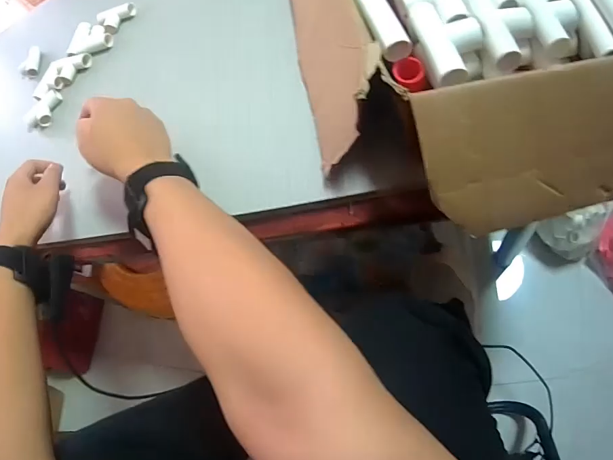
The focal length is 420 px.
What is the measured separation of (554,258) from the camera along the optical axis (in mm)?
851

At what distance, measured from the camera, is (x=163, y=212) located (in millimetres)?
289

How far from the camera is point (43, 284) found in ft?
1.098

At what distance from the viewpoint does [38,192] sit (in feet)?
1.149

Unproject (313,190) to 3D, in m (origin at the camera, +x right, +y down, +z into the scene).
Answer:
(0.007, -0.034, 0.371)

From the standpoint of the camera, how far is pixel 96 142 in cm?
34.4

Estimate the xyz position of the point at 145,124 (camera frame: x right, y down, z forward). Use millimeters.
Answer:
(-150, -100, 364)

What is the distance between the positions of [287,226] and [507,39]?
0.249 m

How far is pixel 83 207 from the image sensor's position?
1.506 ft

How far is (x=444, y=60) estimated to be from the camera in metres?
0.266

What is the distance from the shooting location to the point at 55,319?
355 mm

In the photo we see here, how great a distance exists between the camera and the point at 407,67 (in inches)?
11.70

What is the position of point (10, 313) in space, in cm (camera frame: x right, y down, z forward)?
(-22.8, 7.4, 26.7)
